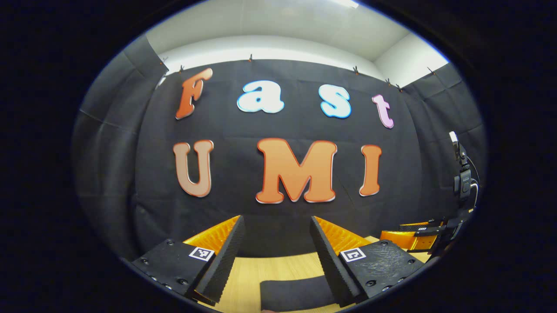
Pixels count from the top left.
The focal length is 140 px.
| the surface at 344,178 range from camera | 56.9 centimeters |
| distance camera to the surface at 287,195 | 55.5 centimeters |
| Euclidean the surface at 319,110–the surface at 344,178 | 37.9 centimeters |
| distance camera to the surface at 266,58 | 67.1 centimeters |
